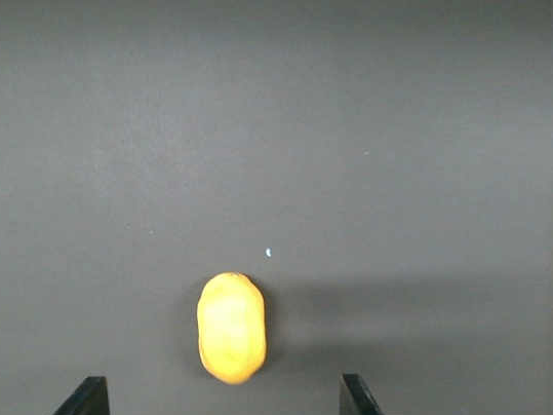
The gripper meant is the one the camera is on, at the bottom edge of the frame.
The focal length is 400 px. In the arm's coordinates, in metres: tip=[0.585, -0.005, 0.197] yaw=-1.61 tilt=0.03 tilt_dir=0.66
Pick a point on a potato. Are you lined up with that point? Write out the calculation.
Potato: pixel (232, 327)
Where the gripper would land: (241, 317)
Offset right in the image ≈ -0.008 m
Offset up in the image ≈ -0.007 m
Image right, in the arm's axes = (cos(yaw), sin(yaw)) = (cos(-1.61), sin(-1.61)) = (-0.039, -0.999)
Image up, in the arm's axes = (-sin(yaw), cos(yaw)) = (0.999, -0.039)
Move = offset right × image right + offset up × image up = -0.008 × (-0.039, -0.999) + (-0.007) × (0.999, -0.039) = (-0.007, 0.008) m
New position = tip + move = (0.585, -0.005) + (-0.007, 0.008) = (0.578, 0.003) m
Length of the move = √((-0.007)² + 0.008²) = 0.011 m
Lined up (within 0.02 m)? 0.011 < 0.02, so yes
